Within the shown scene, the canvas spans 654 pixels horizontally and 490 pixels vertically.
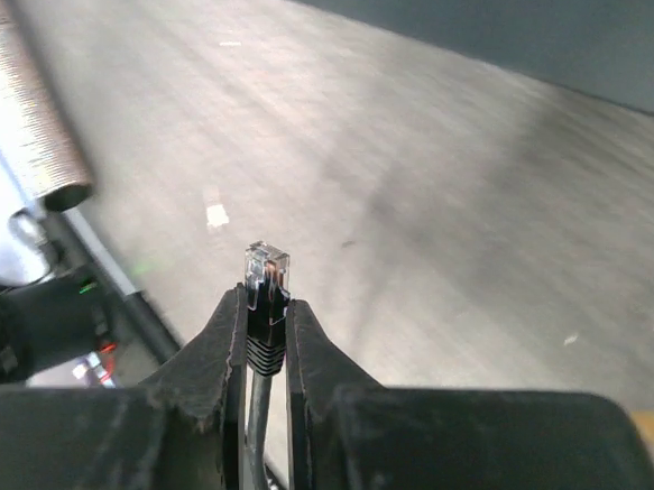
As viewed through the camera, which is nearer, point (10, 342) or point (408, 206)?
point (408, 206)

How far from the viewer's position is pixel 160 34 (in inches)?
9.42

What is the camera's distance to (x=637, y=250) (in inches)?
5.18

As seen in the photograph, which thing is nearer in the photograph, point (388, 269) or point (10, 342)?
point (388, 269)

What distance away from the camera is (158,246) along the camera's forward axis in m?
0.29

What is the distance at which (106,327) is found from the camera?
0.33m

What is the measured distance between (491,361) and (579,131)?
0.08 m

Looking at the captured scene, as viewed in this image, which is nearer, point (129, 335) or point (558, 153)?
point (558, 153)

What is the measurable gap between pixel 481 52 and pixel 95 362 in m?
0.34

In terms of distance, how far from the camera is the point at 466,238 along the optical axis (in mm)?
161

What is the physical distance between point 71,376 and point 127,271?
0.363 feet

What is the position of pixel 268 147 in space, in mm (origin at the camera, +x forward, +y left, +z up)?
(208, 26, 42)

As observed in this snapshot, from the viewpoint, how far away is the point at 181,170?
0.26m

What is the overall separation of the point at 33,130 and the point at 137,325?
151mm

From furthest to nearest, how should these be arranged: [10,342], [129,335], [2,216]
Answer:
[2,216] > [129,335] > [10,342]

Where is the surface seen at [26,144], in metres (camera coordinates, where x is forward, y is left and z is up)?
(0.310, 0.204, 0.069)

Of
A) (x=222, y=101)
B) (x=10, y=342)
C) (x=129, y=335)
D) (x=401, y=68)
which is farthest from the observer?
(x=129, y=335)

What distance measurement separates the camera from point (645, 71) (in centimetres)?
10.1

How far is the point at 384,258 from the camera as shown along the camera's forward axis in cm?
18.3

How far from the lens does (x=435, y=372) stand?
7.09 inches

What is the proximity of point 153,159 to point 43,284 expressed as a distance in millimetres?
137

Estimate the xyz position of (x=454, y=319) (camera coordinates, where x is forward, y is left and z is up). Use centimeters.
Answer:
(17.0, -4.3, -2.5)

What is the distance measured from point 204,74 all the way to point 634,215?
18.0cm
